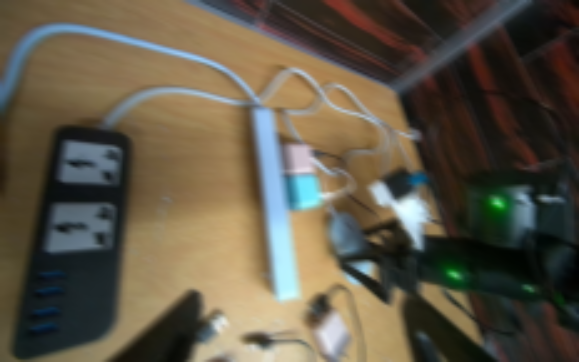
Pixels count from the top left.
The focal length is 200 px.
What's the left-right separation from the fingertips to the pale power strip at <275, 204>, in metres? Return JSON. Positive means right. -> {"right_m": -0.025}
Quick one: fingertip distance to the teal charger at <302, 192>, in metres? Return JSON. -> {"answer_m": 0.164}
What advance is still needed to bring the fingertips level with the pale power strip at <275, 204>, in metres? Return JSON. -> {"answer_m": 0.141}
